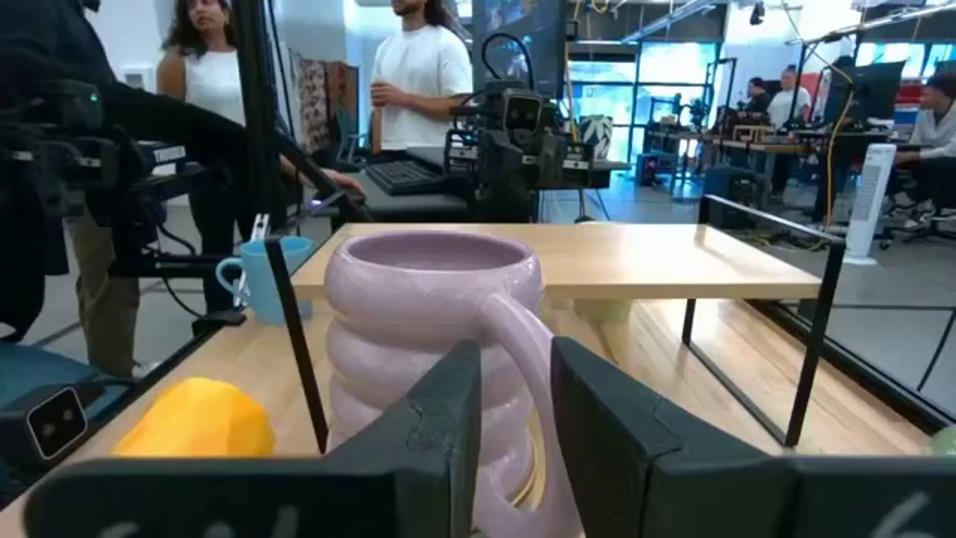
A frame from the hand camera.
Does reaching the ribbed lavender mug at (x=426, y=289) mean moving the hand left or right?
Left

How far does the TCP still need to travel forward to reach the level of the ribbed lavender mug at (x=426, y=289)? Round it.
2 inches

